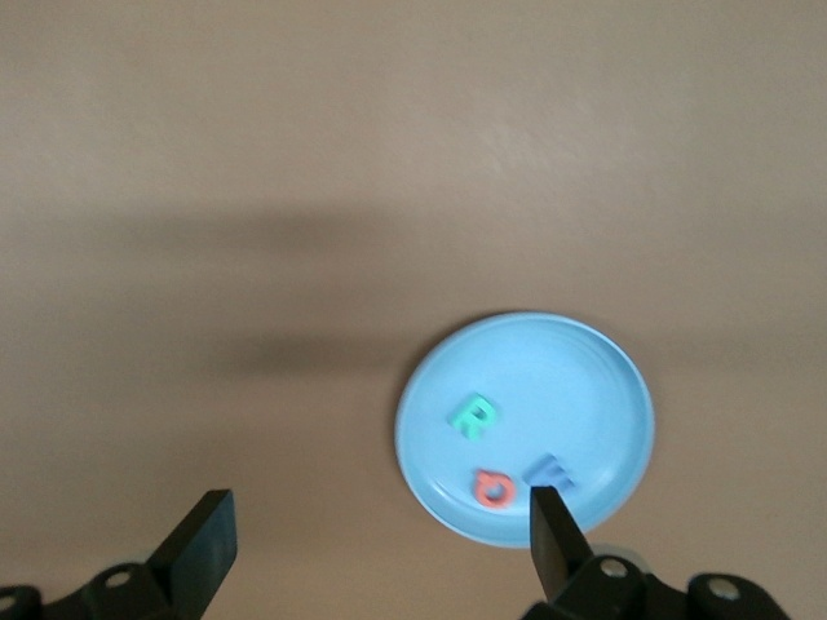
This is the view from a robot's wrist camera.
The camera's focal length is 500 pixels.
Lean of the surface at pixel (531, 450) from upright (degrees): 88 deg
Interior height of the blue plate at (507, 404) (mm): 21 mm
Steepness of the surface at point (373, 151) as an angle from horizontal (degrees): 0 deg
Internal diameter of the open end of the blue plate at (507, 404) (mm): 188 mm
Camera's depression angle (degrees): 76 deg
